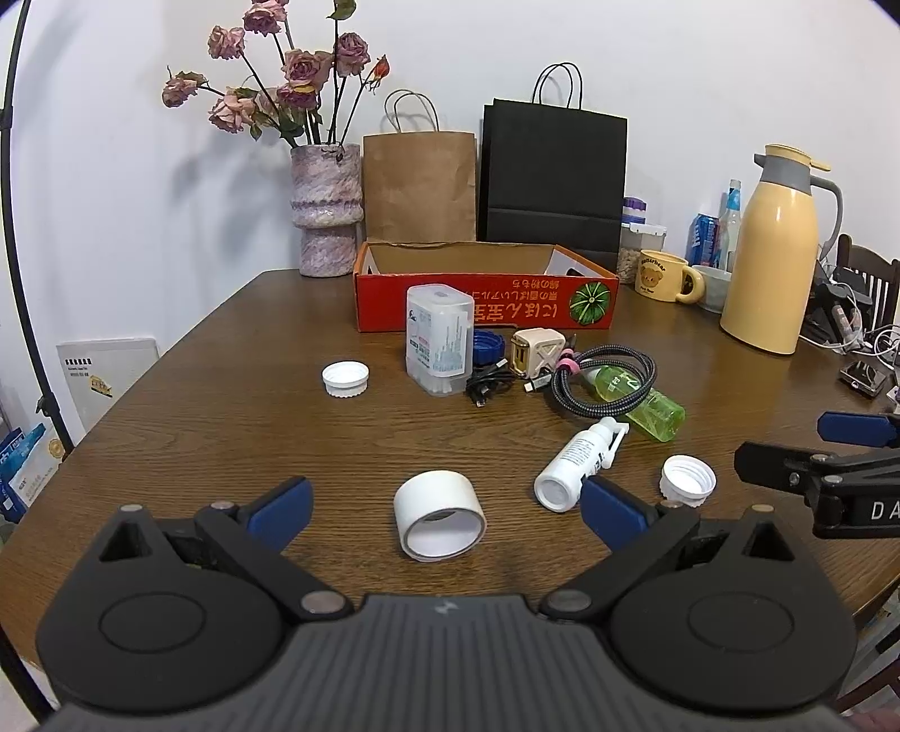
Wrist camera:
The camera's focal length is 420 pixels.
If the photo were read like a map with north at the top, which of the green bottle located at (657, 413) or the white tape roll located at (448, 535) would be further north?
the green bottle
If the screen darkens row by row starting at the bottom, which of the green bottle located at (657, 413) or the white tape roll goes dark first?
the white tape roll
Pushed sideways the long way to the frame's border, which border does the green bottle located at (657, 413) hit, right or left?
left
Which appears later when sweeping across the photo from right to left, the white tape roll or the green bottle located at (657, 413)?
the white tape roll
